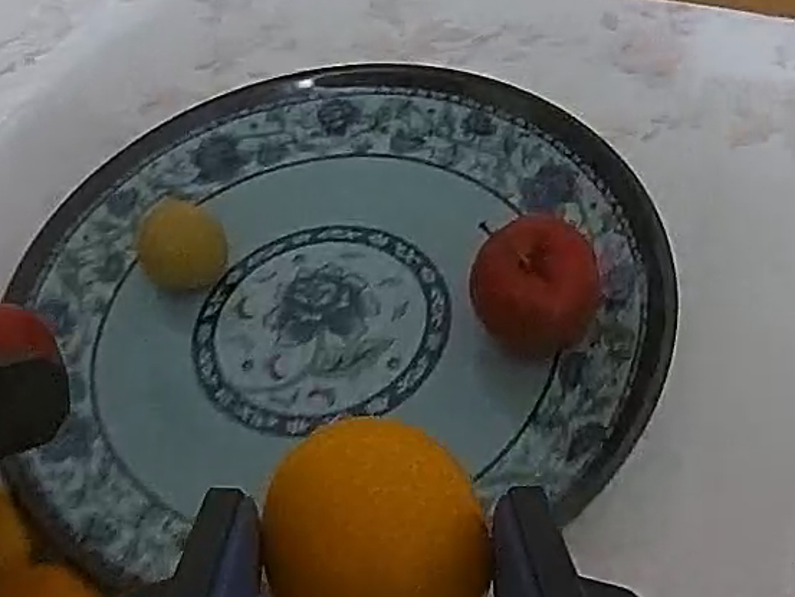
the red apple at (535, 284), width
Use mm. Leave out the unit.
29
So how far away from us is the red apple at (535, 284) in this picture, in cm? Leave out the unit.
19.1
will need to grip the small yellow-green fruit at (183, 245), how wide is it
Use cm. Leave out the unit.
2.5
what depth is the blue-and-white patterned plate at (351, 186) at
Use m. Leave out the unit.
0.258
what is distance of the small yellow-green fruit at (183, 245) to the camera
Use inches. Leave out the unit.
9.1
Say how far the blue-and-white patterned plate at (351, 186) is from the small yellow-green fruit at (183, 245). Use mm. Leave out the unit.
54
